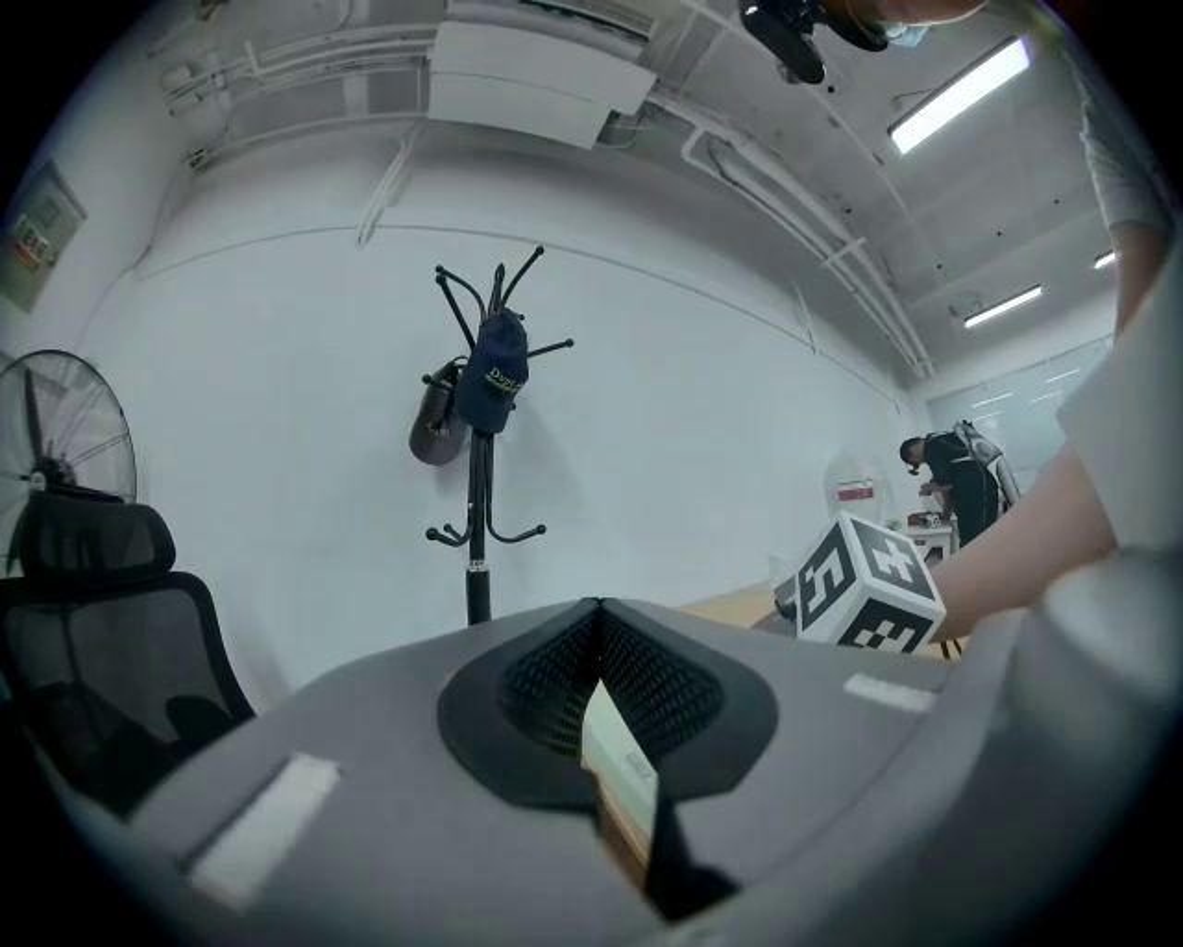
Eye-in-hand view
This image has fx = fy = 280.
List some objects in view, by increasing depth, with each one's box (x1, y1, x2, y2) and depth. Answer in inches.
1. dark blue cap: [455, 309, 529, 433]; 19.4 in
2. black electric fan: [421, 246, 575, 625]; 20.7 in

